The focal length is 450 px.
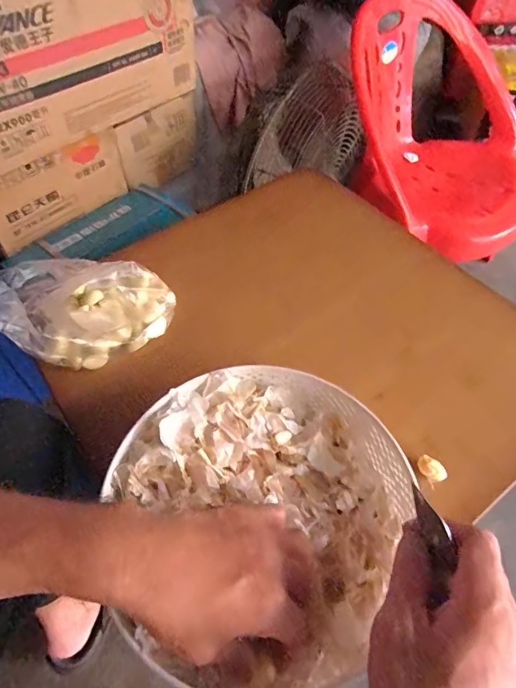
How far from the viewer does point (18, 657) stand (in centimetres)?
69.7

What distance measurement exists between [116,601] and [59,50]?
24.94 inches

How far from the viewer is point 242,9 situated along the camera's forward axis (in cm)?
115.2

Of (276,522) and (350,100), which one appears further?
(350,100)

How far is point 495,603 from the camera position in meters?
0.226

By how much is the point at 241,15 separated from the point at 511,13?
0.661 m

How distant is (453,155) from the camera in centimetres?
104.1

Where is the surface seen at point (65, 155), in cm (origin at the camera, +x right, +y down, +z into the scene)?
(-31.1, -30.2, 69.1)

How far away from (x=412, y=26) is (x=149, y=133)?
574 millimetres

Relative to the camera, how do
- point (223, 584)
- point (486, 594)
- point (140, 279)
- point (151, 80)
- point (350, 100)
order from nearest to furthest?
point (486, 594)
point (223, 584)
point (140, 279)
point (151, 80)
point (350, 100)

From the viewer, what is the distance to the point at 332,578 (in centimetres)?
33.4

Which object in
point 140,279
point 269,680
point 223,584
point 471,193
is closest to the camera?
point 223,584

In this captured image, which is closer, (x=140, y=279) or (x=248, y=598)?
(x=248, y=598)

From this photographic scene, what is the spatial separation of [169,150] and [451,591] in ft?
2.971

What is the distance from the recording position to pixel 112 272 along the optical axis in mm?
459

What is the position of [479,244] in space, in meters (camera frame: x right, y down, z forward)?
(0.435, -0.198, 0.908)

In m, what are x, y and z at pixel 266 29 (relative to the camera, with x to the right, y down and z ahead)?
(0.017, -0.749, 1.049)

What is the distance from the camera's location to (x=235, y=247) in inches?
24.28

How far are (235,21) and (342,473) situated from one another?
4.077 feet

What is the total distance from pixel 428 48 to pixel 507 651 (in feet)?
4.330

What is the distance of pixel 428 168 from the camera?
1038 mm

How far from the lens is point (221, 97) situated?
1057 millimetres

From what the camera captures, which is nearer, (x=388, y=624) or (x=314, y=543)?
(x=388, y=624)
